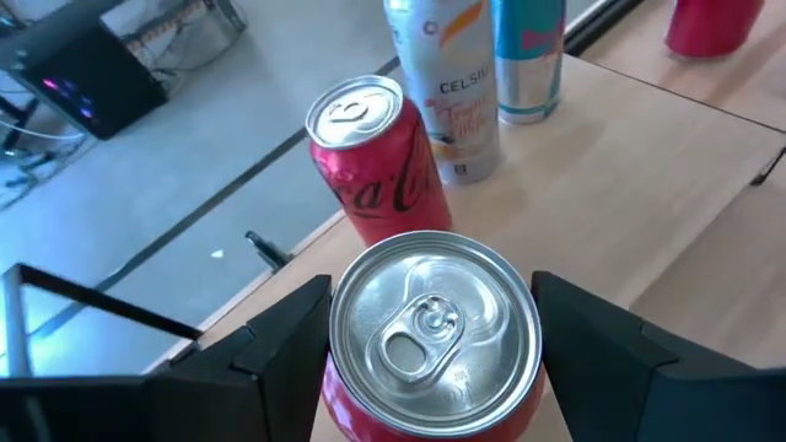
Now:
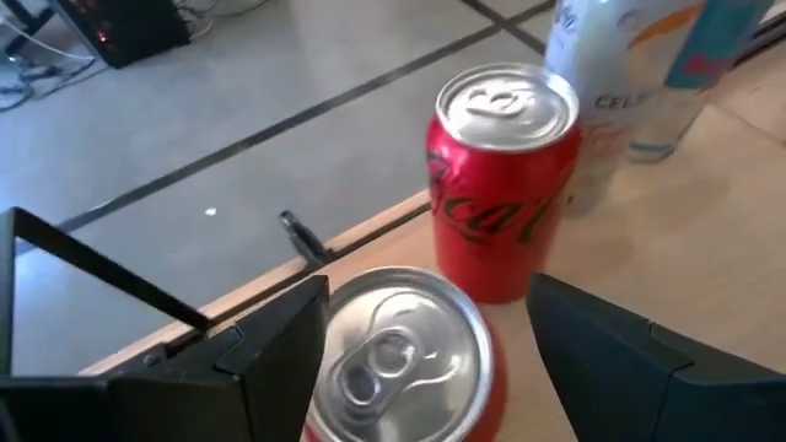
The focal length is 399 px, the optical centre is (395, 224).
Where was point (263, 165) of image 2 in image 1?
[258, 198]
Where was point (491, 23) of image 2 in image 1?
hidden
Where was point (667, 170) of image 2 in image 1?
[551, 124]
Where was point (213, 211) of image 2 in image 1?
[220, 253]
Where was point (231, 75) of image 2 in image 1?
[212, 121]
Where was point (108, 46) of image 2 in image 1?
[93, 121]
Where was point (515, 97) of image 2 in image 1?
[360, 102]
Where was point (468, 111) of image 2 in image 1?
[331, 121]
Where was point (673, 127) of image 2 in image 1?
[540, 89]
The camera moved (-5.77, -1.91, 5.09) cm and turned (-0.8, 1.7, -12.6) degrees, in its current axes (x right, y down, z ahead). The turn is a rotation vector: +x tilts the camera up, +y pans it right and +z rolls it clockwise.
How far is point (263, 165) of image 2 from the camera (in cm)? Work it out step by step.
In image 1: (258, 198)
Lens distortion: small
Without the rotation = (258, 198) rotated by (0.8, -1.7, 12.6) degrees = (254, 161)
Disparity in x = 254 − 263 = -9 px, too small to triangulate
Estimated depth ≈ 167.0 cm
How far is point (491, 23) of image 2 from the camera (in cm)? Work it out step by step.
In image 1: hidden, so can't triangulate
Estimated depth ≈ 203.8 cm
